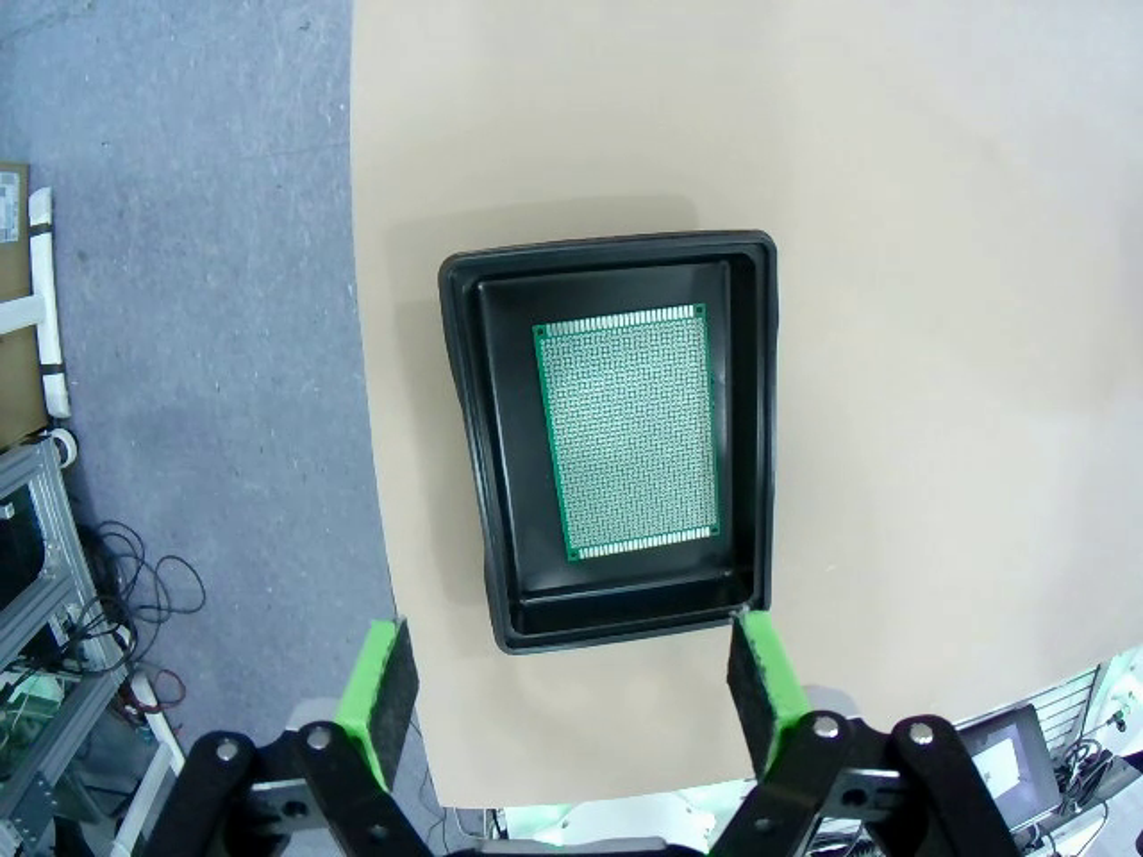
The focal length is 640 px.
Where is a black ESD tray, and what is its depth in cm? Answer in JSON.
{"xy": [549, 602], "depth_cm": 32.0}
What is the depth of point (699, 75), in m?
0.255
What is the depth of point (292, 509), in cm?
121.1
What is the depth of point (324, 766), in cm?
9.0
